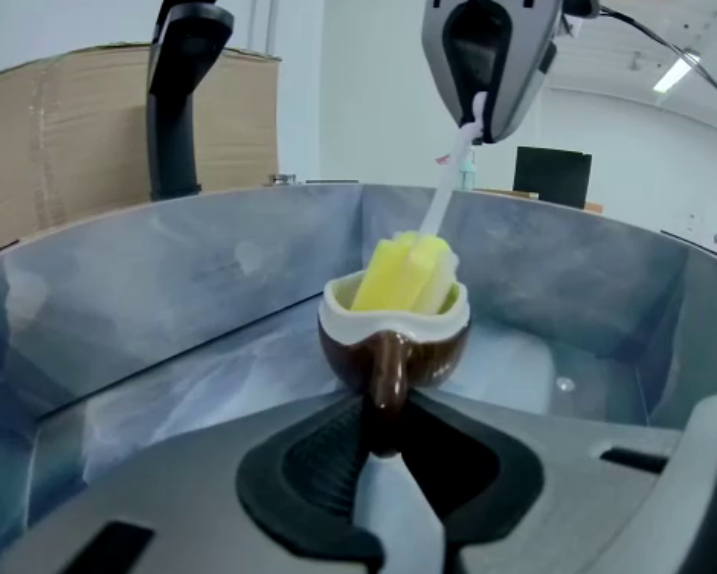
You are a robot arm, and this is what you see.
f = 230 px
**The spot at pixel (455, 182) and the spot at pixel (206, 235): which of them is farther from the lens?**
spot at pixel (206, 235)

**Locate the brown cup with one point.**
(395, 338)

